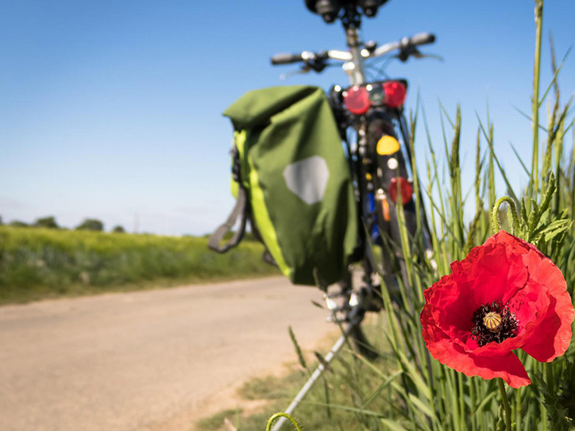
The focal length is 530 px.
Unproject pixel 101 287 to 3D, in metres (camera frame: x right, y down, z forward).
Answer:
(-2.81, 1.09, 8.31)

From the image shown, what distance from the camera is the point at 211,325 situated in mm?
5333

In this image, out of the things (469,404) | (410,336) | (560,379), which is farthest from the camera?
(410,336)

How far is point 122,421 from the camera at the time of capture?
2737 mm

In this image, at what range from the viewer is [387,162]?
2219 millimetres

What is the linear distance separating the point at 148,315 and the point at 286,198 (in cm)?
426

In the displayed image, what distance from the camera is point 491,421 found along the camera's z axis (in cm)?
90

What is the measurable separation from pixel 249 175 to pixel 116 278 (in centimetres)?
728

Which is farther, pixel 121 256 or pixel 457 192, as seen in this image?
pixel 121 256

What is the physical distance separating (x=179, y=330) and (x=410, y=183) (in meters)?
3.49

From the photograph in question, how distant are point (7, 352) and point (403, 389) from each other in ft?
12.5

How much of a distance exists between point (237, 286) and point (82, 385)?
20.1ft

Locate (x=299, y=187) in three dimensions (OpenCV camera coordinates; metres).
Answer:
(0.05, -0.11, 2.10)

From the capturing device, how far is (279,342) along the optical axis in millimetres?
4581

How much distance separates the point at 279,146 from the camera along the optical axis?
6.98ft

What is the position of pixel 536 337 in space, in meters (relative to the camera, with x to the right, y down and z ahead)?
(0.21, 0.10, 0.44)

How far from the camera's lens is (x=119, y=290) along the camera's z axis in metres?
8.24

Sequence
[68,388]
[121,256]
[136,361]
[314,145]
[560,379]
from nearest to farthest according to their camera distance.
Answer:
[560,379]
[314,145]
[68,388]
[136,361]
[121,256]

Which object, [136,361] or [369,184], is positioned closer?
[369,184]

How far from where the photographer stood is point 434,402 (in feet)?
3.50

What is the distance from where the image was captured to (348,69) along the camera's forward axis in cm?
281

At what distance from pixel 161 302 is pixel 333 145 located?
5.35 meters

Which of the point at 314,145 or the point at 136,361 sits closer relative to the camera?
the point at 314,145
